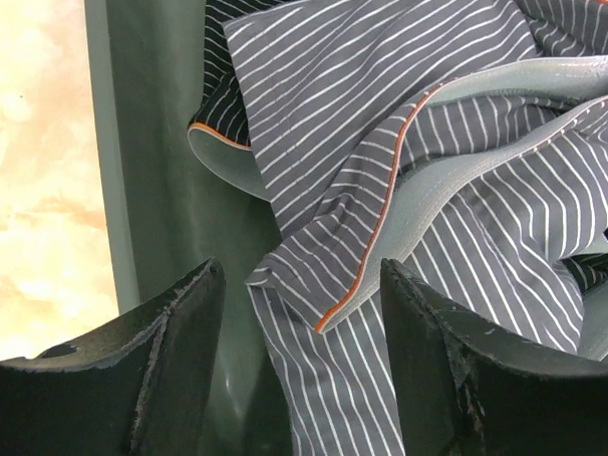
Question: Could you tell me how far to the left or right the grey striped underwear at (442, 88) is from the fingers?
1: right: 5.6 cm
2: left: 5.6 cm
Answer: 1

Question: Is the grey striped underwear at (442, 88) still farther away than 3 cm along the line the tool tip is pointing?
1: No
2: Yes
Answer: 2

